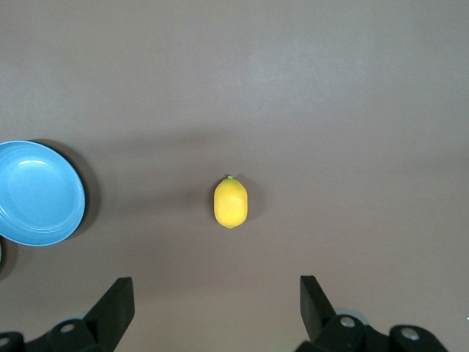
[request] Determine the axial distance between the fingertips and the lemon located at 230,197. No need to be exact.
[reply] Approximately 12 inches.
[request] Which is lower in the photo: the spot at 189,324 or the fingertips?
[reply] The spot at 189,324.
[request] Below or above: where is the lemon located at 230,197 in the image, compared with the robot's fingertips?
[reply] Above.
